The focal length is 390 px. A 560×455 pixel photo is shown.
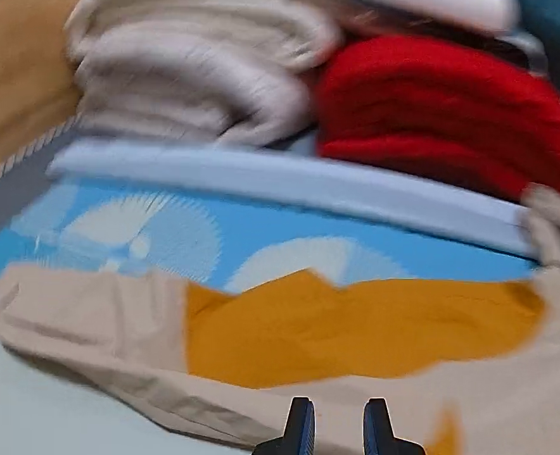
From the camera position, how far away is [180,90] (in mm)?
723

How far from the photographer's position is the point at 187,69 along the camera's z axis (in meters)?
0.675

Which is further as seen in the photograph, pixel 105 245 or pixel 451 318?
pixel 105 245

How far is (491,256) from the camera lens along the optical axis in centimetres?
53.0

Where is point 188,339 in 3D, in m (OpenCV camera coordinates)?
(-0.091, 0.105, 0.360)

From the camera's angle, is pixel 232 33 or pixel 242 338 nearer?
pixel 242 338

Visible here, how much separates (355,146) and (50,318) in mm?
555

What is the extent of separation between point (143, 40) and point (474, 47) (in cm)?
63.5

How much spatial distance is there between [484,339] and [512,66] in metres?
0.532

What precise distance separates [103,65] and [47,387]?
66.9 cm

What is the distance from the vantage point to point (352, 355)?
347mm

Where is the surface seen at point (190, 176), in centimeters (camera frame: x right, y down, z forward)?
(-14.8, -8.7, 63.6)

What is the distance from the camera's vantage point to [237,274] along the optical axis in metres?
0.469

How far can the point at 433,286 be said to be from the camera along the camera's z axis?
447 mm

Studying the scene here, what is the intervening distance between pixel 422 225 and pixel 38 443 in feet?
1.866

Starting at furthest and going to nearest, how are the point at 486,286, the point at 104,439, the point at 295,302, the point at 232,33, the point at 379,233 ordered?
the point at 232,33 > the point at 379,233 > the point at 486,286 > the point at 295,302 > the point at 104,439

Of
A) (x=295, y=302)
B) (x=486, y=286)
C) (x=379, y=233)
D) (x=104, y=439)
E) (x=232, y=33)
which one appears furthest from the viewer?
(x=232, y=33)

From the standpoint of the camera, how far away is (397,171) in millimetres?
691

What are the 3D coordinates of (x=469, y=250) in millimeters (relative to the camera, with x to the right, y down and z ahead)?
(284, 27, 537)

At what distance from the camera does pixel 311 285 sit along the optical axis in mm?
402

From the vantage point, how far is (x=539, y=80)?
604mm

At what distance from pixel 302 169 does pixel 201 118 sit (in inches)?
9.31

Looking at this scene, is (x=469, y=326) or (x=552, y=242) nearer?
(x=469, y=326)
